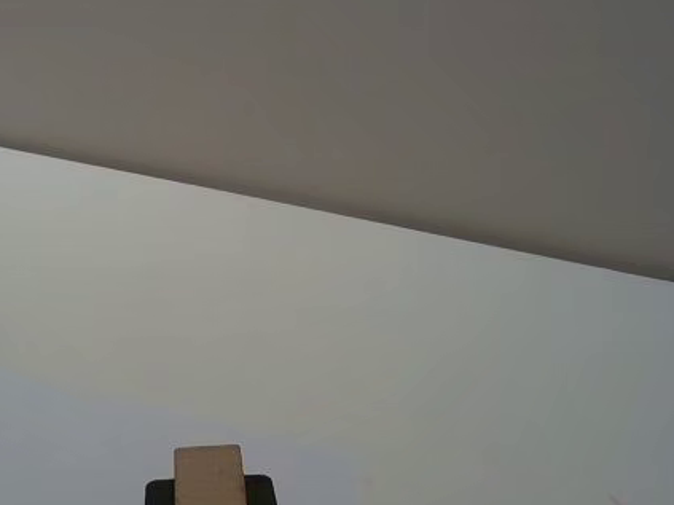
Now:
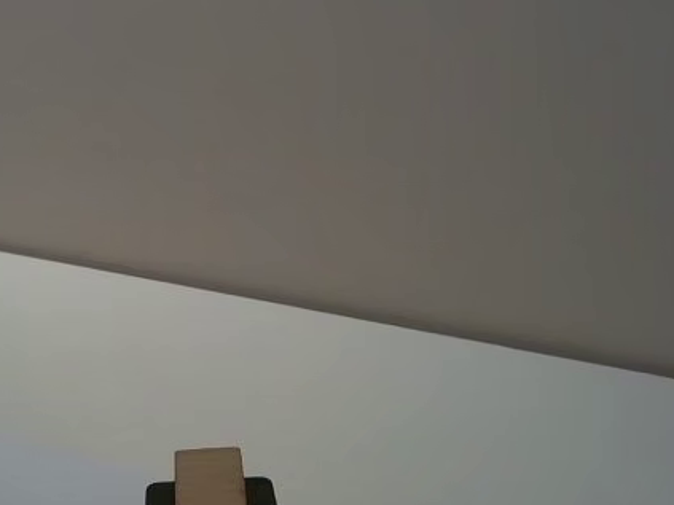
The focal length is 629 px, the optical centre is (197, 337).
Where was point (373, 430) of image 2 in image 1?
[460, 363]
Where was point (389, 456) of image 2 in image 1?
[485, 395]
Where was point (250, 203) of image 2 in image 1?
[295, 76]
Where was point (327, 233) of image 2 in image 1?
[390, 117]
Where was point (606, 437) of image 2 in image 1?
out of view
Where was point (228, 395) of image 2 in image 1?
[274, 317]
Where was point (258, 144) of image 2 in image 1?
out of view
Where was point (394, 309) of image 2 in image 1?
[464, 217]
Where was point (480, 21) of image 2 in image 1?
out of view
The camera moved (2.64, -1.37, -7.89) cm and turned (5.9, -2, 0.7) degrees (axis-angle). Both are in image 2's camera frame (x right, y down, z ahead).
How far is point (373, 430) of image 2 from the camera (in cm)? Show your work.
Same point in image 1: (460, 363)
Lens distortion: small
Without the rotation = (460, 363) rotated by (-5.9, 2, -0.7) degrees = (490, 426)
Disparity in x = 490 - 373 = 117 px
Pixels from centre = 490 - 197 = 293 px
Depth = (focal length · move right - pixels from centre · move ahead) / disparity = (629 · 2.64 - 293 · (-7.89)) / 117 = (1660.56 - (-2311.77)) / 117 = 3972.33 / 117 = 34.0 cm
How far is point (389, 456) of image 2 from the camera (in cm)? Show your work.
Same point in image 1: (485, 395)
Lens distortion: small
Without the rotation = (485, 395) rotated by (-5.9, 2, -0.7) degrees = (518, 459)
Disparity in x = 518 - 389 = 129 px
Pixels from centre = 518 - 197 = 321 px
Depth = (focal length · move right - pixels from centre · move ahead) / disparity = (629 · 2.64 - 321 · (-7.89)) / 129 = (1660.56 - (-2532.69)) / 129 = 4193.25 / 129 = 32.5 cm
